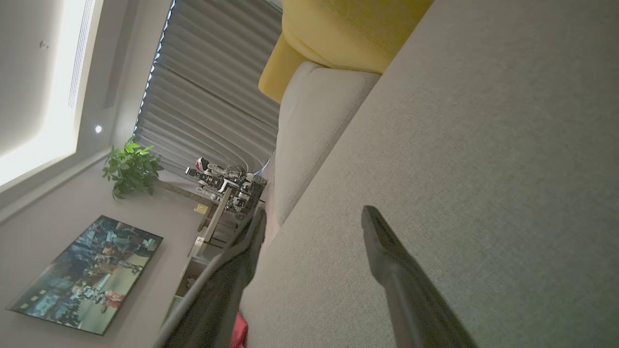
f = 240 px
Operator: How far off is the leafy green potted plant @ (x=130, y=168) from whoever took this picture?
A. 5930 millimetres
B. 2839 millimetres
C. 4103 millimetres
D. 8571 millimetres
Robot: B
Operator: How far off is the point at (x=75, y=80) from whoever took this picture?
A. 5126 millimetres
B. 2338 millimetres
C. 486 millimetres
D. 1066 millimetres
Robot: B
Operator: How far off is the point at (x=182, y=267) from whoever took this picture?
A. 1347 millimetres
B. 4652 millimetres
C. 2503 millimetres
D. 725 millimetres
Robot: C
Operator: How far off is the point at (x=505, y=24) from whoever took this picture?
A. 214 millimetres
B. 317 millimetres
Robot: A
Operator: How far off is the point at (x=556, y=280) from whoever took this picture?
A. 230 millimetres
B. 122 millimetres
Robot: B
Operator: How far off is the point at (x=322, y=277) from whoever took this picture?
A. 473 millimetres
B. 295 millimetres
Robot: B
